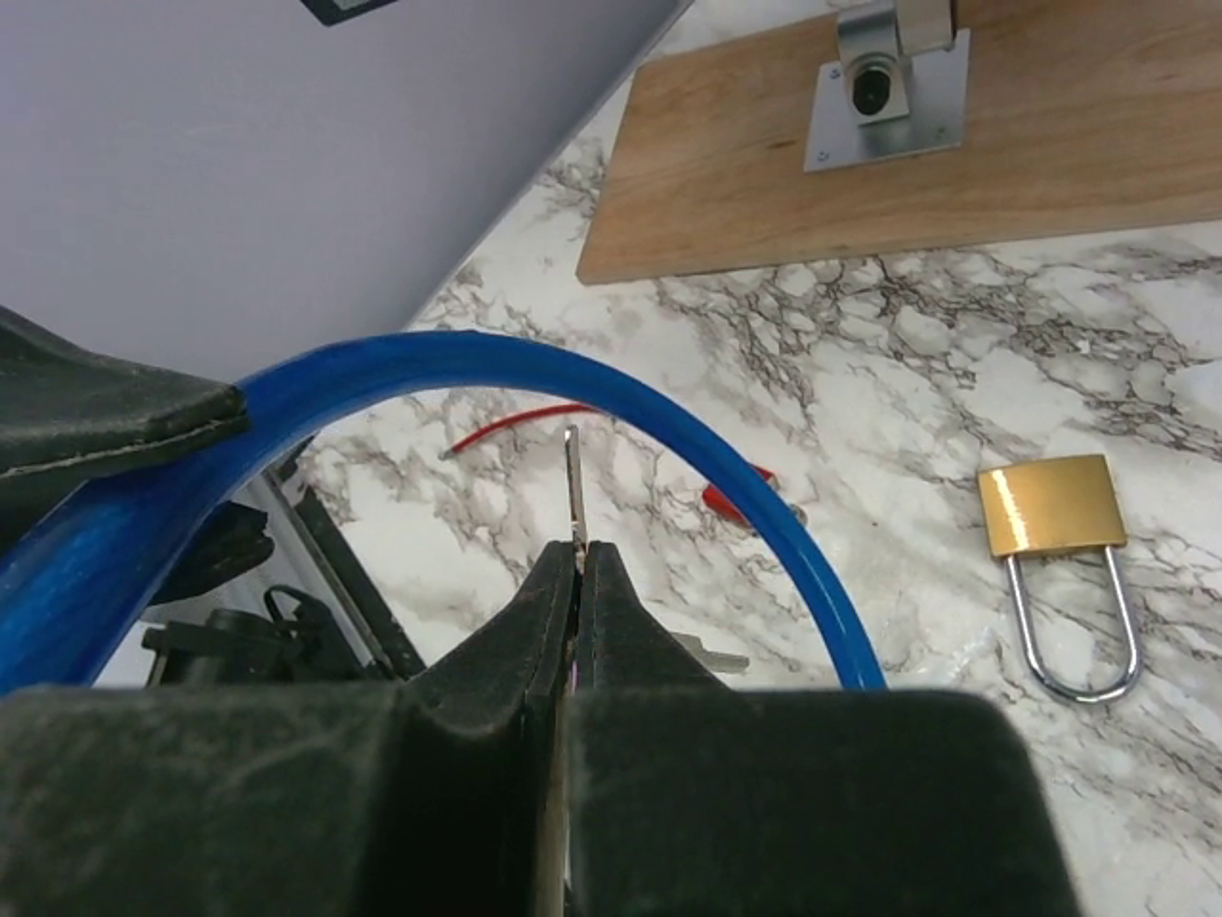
Q1. What's the real length of the brass padlock, longest dimension? Report lengths in cm. Number only.
A1. 11.2

Q2. Looking at this photo, what's the depth of the brass padlock? Report lengths in cm. Number only.
A2. 35.5

Q3. Tell me the distance from the viewpoint to the wooden board. Report lengths in cm. Number only.
A3. 43.2

